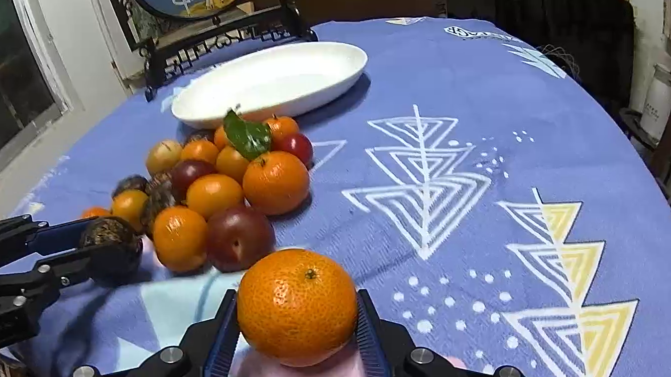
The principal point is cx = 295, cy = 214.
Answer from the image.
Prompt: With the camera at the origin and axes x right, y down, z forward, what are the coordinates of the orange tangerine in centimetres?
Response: [0.0, 2.9, 9.7]

